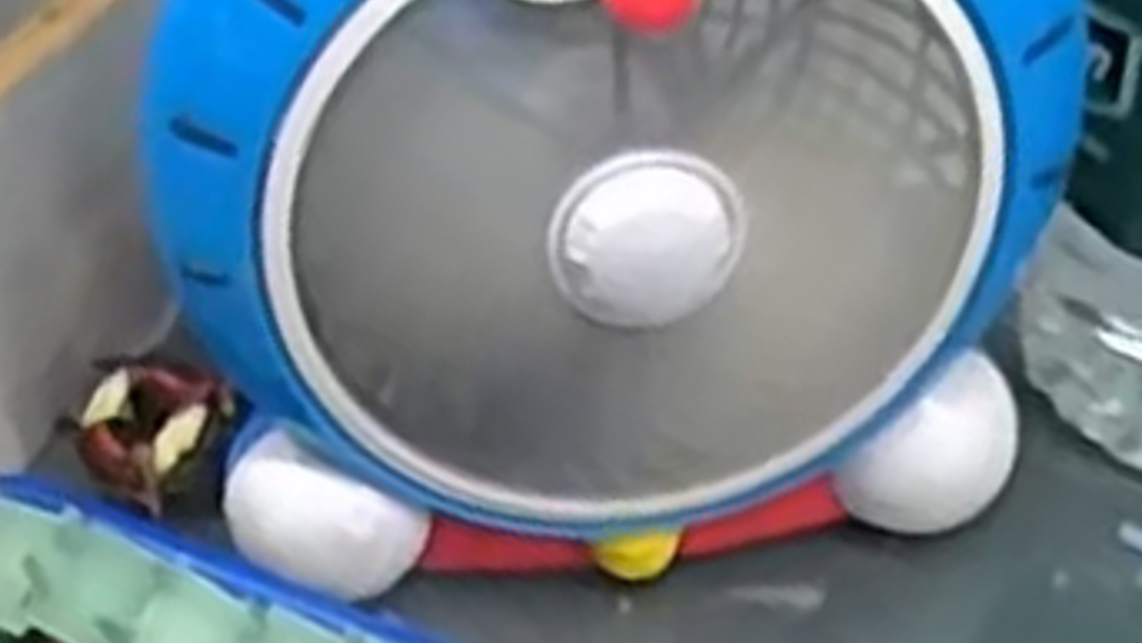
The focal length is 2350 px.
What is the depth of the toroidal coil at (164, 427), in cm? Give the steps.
Edges: (60, 424), (216, 486)
True size ~ 5.0 cm
Size in pixels = sqrt((216 - 60)**2 + (486 - 424)**2) = 168 px
Distance from the camera = focal length * true size / size in pixels = 2350 * 5.0 / 168 = 69.9 cm
